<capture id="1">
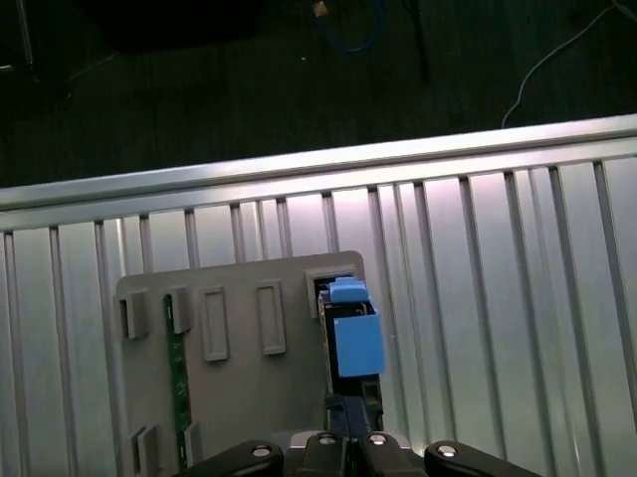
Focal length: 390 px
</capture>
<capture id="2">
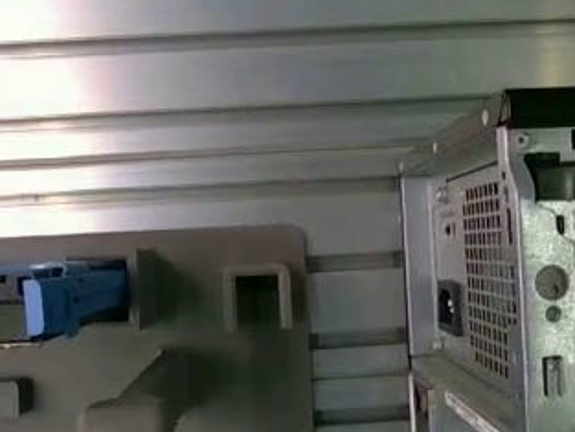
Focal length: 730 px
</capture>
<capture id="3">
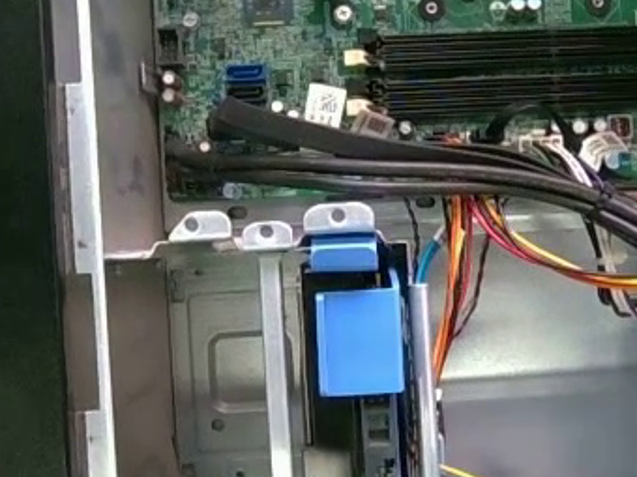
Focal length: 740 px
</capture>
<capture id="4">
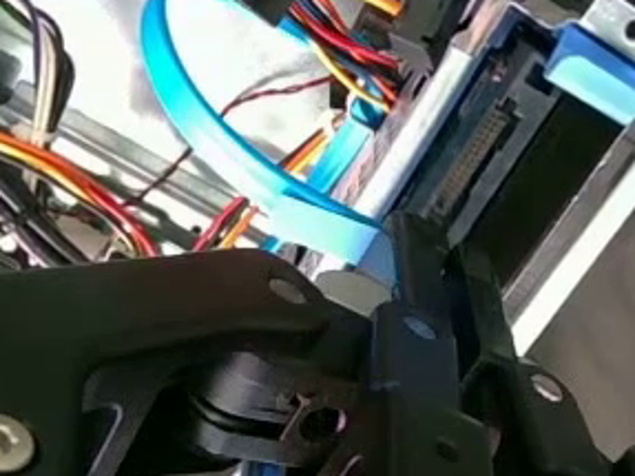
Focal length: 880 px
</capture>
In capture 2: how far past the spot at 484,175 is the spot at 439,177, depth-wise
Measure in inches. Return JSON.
{"value_in": 2.6}

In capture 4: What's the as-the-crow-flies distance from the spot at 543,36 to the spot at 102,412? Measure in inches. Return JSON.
{"value_in": 4.1}

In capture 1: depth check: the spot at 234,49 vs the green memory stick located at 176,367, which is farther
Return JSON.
{"value": "spot at 234,49"}

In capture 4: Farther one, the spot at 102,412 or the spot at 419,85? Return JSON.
{"value": "spot at 419,85"}

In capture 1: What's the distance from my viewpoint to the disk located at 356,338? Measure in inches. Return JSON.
{"value_in": 6.9}

